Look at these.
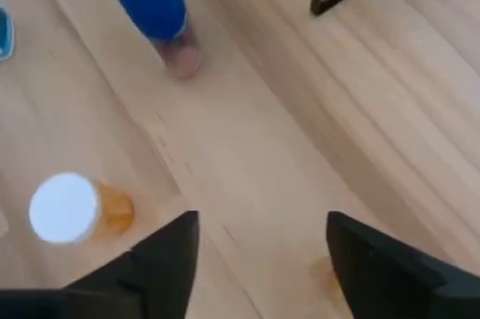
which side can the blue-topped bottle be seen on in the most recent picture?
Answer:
left
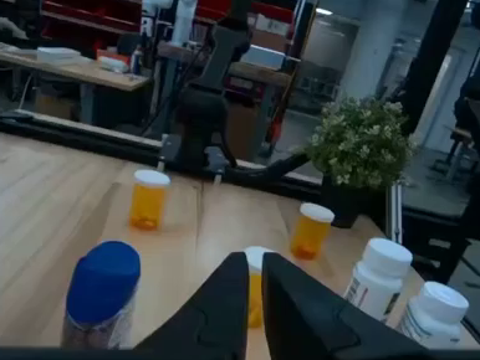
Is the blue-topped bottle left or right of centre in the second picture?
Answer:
left
